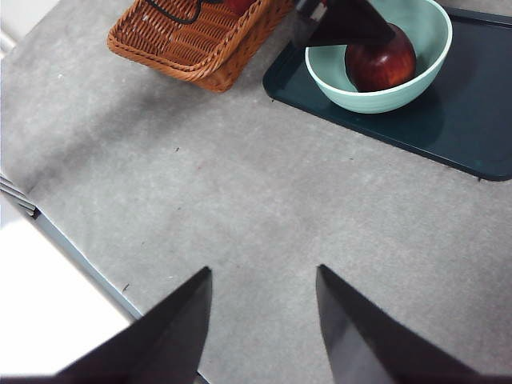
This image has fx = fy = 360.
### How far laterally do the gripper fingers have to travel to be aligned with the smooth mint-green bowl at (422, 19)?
Estimate: 5.4 inches to the right.

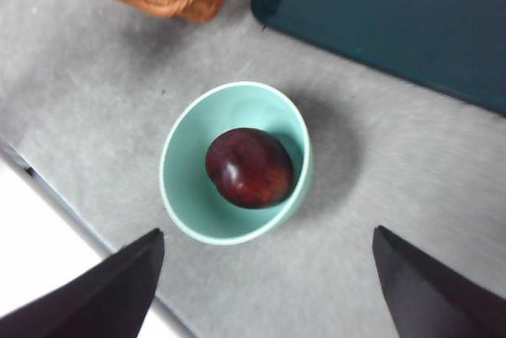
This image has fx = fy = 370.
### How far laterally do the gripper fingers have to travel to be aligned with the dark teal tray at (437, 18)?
Estimate: 5.1 inches to the right.

